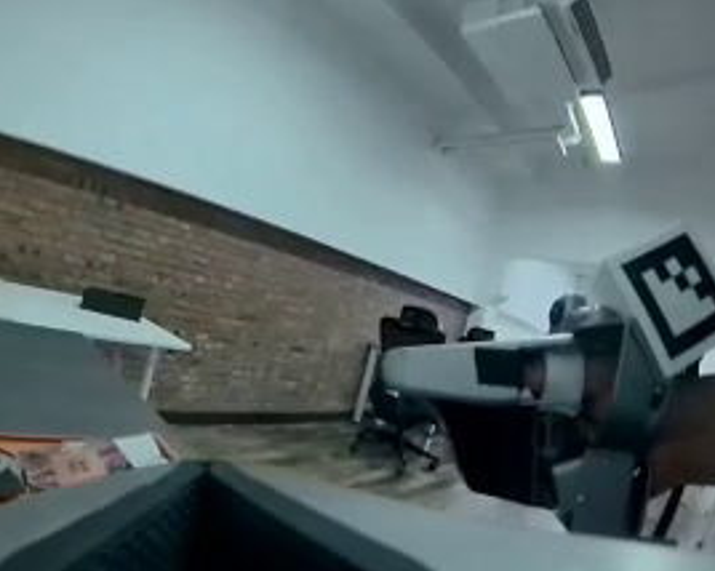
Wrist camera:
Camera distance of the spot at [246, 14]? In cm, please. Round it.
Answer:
201
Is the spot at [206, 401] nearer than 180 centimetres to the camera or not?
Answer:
nope
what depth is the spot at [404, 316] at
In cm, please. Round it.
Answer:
280
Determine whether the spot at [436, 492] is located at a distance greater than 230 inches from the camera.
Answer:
nope
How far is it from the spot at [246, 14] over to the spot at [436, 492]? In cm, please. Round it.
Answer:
307
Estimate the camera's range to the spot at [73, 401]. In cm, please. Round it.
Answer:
49
